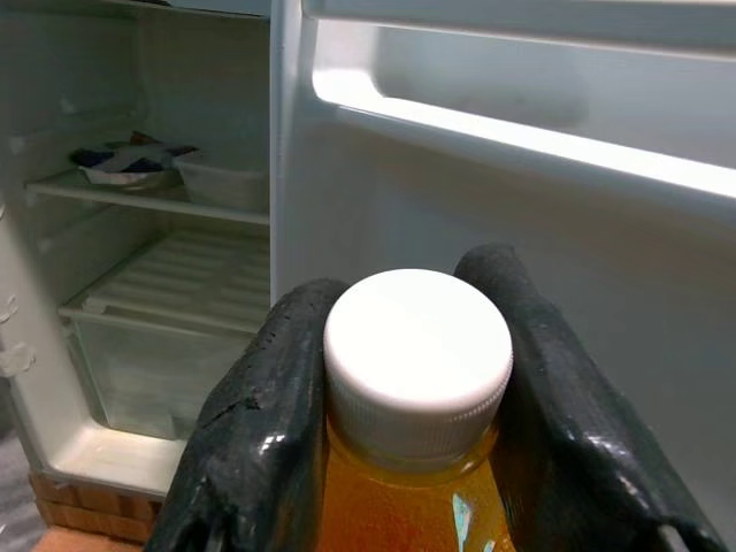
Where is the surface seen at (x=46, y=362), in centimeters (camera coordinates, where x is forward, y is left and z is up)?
(63.7, 44.3, -12.6)

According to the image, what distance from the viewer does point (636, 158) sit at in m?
0.158

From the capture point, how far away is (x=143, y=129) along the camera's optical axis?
726 mm

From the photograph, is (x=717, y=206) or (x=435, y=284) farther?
(x=717, y=206)

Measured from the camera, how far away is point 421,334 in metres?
0.070

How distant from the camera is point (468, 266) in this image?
0.095m

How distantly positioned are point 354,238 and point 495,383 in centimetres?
22.4

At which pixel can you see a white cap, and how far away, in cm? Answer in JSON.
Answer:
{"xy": [418, 345], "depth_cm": 6.8}

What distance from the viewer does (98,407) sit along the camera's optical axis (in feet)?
2.384

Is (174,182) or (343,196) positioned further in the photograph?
(174,182)

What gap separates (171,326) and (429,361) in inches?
24.18

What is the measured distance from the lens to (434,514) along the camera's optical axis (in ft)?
0.253

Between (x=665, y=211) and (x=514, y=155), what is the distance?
0.178 ft

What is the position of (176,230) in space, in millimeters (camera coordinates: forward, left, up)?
(842, 347, 76)

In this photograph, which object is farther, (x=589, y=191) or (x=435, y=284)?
(x=589, y=191)

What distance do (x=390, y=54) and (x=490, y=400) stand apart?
248 mm

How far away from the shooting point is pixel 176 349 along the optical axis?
641 millimetres

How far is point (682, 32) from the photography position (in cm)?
13.2
